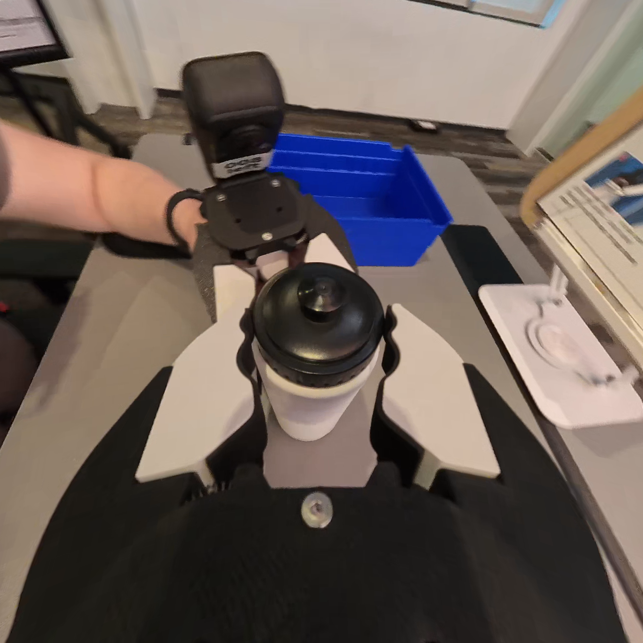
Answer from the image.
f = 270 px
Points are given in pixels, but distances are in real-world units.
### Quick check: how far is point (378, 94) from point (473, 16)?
81.8cm

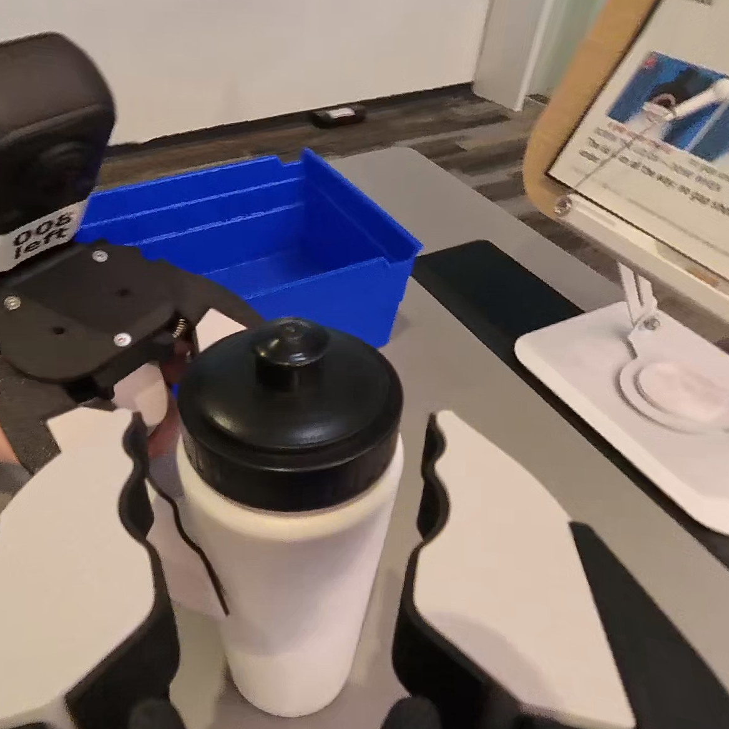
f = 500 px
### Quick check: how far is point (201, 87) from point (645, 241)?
285.1cm

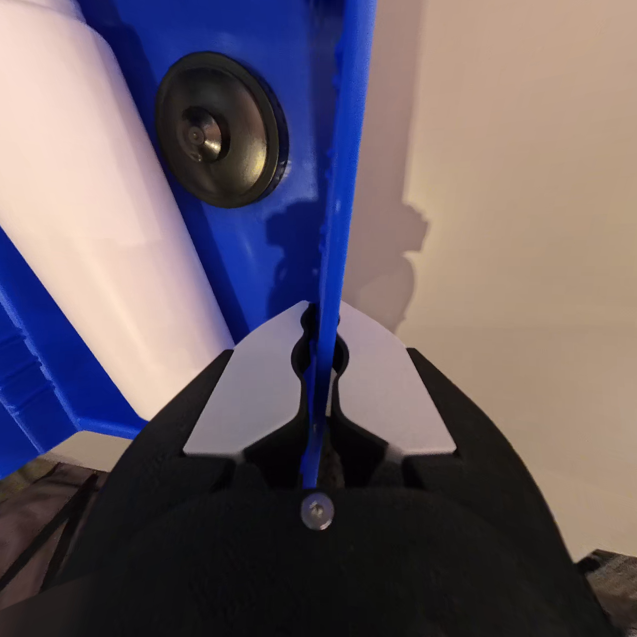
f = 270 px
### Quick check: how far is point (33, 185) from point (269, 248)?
10.6cm

